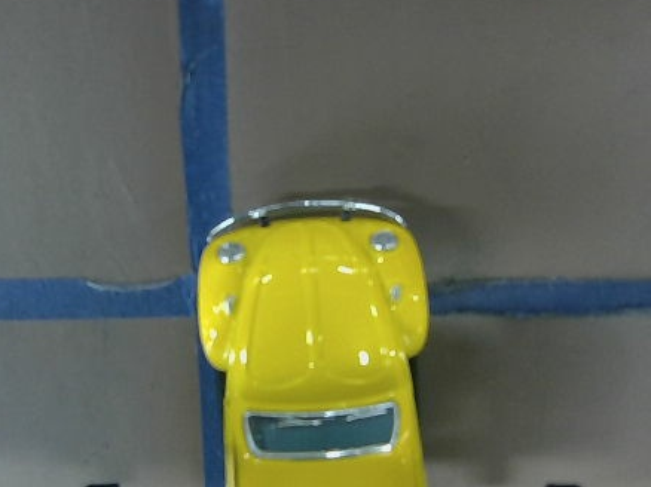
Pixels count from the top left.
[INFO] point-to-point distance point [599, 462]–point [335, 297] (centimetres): 9
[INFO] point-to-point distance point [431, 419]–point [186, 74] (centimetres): 10
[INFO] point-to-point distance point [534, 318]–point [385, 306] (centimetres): 5
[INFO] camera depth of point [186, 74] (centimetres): 15
